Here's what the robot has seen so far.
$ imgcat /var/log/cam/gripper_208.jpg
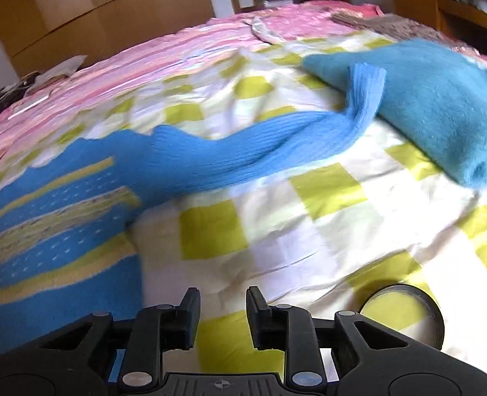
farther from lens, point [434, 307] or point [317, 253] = point [317, 253]
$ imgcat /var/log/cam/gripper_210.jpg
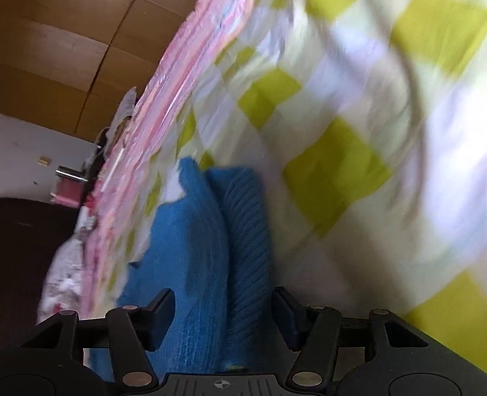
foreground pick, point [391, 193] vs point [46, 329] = point [46, 329]
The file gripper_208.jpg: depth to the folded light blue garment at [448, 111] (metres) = 0.225
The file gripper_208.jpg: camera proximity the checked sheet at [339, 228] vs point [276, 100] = checked sheet at [339, 228]
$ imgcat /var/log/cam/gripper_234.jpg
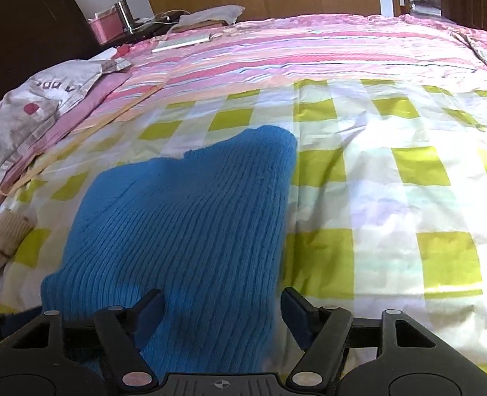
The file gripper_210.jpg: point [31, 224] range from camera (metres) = 1.204
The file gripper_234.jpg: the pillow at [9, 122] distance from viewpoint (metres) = 0.452
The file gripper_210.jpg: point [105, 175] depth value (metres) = 1.151
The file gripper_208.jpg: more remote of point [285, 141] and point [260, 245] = point [285, 141]
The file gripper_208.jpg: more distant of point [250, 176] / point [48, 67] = point [48, 67]
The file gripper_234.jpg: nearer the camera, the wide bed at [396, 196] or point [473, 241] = point [473, 241]
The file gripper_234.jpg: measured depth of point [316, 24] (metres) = 0.769
